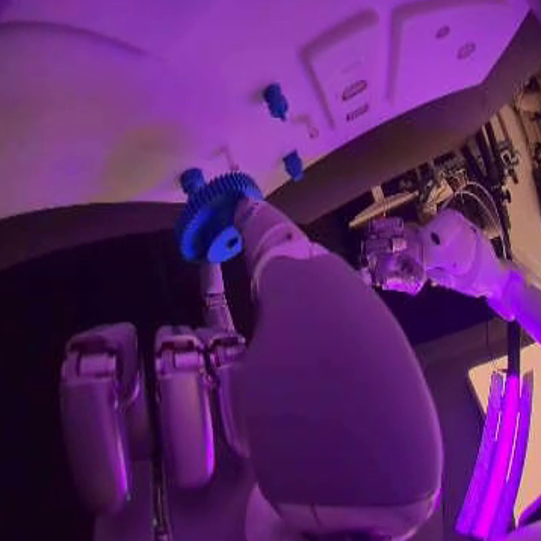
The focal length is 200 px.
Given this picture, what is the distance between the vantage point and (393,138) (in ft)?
0.892

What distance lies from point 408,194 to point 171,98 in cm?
157.4

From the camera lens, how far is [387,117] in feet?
0.671

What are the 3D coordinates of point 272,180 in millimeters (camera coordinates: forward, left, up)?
(271, -3, 99)

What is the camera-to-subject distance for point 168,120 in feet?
0.352

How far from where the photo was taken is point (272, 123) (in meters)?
0.162

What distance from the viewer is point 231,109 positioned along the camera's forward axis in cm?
12.8

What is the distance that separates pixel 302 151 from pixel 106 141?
0.657 feet

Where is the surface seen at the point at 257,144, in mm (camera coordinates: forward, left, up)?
(181, 12, 96)

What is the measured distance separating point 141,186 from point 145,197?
0.016 metres

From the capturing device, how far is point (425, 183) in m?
1.079

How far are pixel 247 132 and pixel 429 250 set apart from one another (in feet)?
0.856

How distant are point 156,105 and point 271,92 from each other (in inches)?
2.92

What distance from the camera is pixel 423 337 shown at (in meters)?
2.217

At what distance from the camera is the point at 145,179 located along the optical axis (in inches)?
5.52

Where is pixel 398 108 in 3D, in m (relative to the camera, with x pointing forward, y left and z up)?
(0.187, -0.147, 0.156)

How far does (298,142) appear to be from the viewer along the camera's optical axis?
0.682 feet
